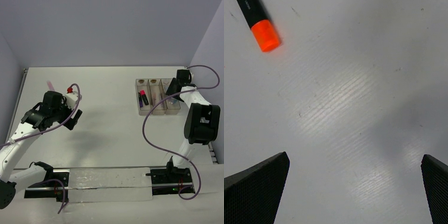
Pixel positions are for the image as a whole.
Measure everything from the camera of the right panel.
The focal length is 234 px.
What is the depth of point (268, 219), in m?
0.121
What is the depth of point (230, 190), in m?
0.087
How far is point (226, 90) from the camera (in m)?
0.328
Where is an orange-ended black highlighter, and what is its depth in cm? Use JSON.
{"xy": [257, 14], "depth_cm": 29.2}
